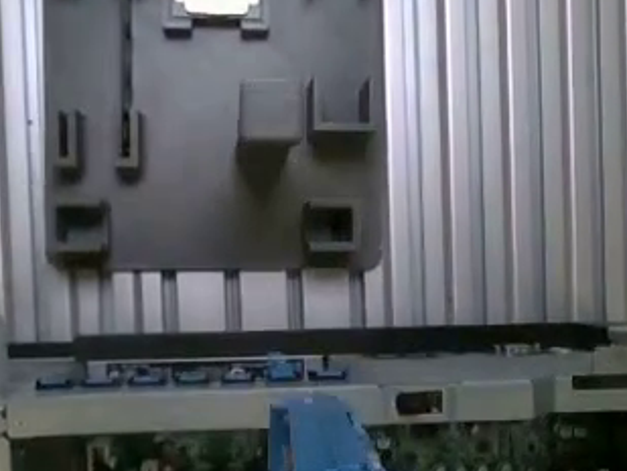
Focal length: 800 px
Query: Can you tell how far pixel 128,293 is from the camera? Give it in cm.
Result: 48.9 cm.
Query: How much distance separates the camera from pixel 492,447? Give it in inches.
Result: 19.4 in.
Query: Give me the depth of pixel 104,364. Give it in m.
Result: 0.467 m.
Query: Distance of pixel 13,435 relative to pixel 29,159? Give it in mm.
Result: 221 mm.
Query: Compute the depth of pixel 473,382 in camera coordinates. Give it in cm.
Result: 34.0 cm.
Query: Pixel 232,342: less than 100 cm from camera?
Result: Yes.
